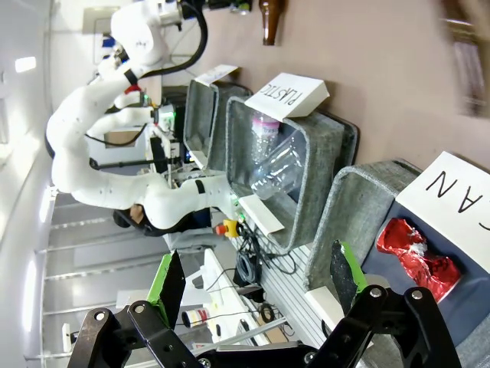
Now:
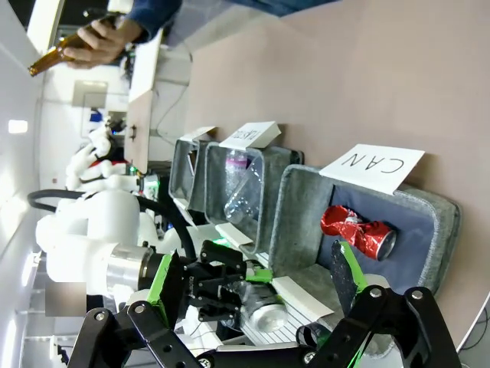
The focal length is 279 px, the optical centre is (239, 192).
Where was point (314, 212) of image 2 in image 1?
[367, 217]
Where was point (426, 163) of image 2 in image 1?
out of view
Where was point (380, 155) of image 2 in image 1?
[477, 187]
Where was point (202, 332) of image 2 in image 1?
[221, 286]
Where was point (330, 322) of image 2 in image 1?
[367, 354]
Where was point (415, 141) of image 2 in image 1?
out of view
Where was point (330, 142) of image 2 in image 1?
[399, 125]
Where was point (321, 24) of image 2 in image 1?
out of view
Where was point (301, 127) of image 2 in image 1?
[357, 92]
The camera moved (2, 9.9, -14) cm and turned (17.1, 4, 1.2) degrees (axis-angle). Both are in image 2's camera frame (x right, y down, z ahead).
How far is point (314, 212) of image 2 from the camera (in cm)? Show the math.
Match in image 1: (367, 217)
Lens distortion: too large to triangulate
Estimated depth ≈ 47.9 cm
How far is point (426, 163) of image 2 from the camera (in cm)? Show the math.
Match in image 1: out of view, so can't triangulate
Estimated depth ≈ 32.1 cm
